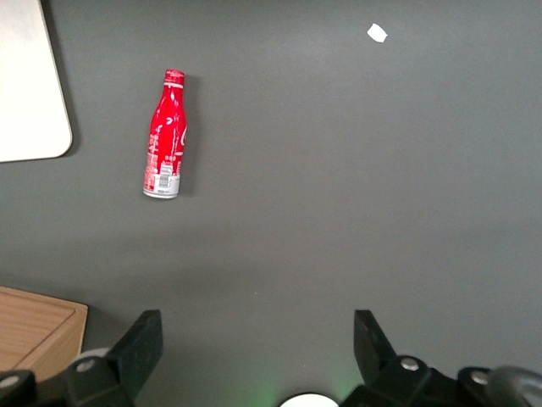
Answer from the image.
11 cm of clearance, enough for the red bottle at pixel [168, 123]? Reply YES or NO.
YES
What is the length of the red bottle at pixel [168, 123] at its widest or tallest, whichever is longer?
I'd guess 18.7 cm.
